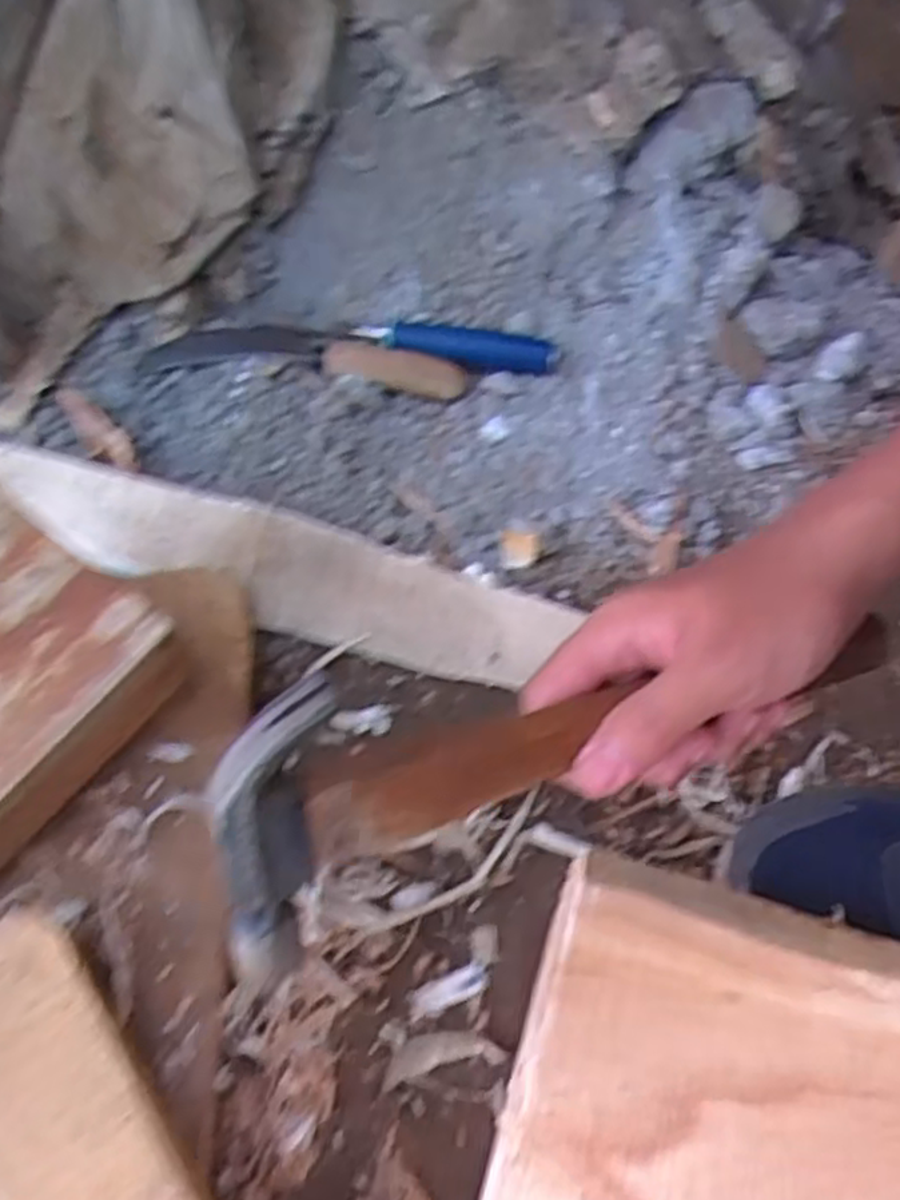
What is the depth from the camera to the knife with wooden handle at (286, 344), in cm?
58.1
